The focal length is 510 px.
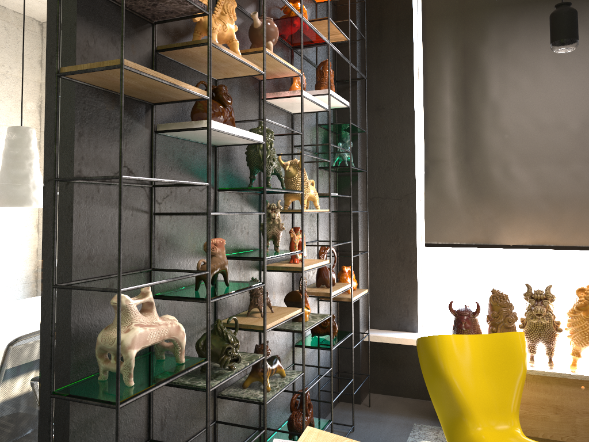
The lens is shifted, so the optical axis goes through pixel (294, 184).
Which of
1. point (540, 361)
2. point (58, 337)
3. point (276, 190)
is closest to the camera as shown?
point (58, 337)

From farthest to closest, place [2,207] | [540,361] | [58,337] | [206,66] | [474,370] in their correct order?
[540,361] → [474,370] → [206,66] → [58,337] → [2,207]

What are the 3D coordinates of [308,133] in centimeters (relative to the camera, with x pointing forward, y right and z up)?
(376, 10, 38)

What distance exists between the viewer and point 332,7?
14.4 feet

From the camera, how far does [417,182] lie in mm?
4548

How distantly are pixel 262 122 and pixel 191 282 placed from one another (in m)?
0.89

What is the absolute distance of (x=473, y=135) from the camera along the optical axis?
4.27 metres

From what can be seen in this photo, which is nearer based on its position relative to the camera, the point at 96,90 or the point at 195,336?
the point at 96,90

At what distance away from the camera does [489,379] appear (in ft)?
9.72

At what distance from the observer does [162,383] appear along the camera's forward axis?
1.67 meters

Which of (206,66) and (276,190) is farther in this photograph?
(276,190)

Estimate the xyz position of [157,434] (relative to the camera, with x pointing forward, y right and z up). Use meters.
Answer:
(2.06, -0.56, -1.01)

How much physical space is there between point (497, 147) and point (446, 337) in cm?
189

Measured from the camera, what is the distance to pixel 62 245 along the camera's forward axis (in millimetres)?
1700

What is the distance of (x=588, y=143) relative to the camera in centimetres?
396

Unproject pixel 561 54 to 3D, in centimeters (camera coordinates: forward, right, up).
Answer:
(406, 213, 103)

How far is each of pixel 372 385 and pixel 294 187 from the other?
2401 mm

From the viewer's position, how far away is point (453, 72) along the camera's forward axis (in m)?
4.38

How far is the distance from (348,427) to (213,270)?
2.33 meters

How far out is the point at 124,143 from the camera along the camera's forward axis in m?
1.93

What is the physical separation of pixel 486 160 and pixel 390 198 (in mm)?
864

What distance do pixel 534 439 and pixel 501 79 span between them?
8.91ft

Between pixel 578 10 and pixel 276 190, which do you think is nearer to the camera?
pixel 276 190
